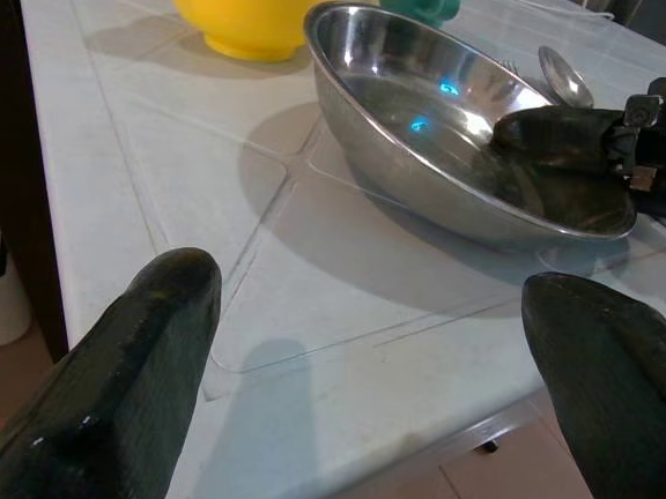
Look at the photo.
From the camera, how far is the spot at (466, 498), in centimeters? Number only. 82.8
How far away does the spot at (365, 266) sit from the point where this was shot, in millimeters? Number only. 183
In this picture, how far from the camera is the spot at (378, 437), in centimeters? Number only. 13.3
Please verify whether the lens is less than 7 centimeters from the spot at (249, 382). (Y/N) N.
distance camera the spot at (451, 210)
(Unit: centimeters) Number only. 17.8
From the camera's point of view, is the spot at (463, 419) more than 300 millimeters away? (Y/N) N.
